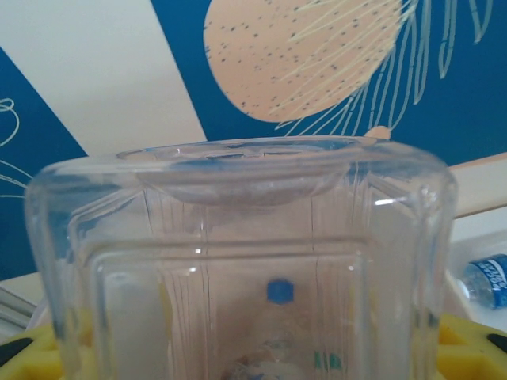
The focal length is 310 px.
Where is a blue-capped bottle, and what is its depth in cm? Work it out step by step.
Location: (485, 280)
Opposite edges: (484, 259), (484, 305)
Size in pixels = 305 - 259 = 46 px
Actual size ≈ 5.9 cm
Depth = focal length × actual size / size in pixels = 310 × 5.9 / 46 = 39.8 cm
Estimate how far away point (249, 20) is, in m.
0.26
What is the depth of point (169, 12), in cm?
24.2
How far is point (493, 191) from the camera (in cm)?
48.6
